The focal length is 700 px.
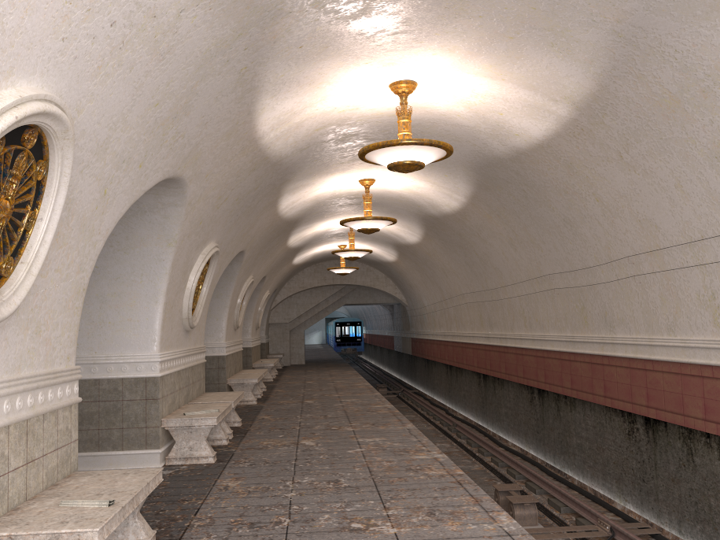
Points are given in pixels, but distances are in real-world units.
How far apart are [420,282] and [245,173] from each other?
548 inches

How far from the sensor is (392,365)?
34.9 metres

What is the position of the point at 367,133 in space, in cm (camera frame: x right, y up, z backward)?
(10, 181, -923)

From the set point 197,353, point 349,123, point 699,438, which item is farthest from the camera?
point 197,353

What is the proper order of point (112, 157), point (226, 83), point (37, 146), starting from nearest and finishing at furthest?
1. point (37, 146)
2. point (112, 157)
3. point (226, 83)

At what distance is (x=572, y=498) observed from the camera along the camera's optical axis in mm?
8901

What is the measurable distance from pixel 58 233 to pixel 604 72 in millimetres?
4597

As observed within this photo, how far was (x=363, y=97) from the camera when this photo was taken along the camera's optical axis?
7.69 meters

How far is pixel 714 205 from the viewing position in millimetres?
6227

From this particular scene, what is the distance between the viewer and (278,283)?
2338 cm

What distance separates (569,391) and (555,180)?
11.9 feet

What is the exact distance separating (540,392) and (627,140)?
21.6ft

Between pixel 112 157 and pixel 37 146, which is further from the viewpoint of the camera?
pixel 112 157

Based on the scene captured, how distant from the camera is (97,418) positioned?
7570 mm

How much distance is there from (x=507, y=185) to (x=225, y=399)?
4.99 m

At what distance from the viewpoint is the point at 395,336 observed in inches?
1280

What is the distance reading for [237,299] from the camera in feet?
48.0

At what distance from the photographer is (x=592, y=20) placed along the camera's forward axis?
5432 millimetres

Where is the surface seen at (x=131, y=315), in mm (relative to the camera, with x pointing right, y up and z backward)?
(-2506, -497, -7672)

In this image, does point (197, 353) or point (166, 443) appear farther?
point (197, 353)

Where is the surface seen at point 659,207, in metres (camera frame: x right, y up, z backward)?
(3.04, 0.63, -7.07)

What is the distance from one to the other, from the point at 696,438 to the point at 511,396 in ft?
22.6

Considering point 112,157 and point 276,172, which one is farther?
point 276,172
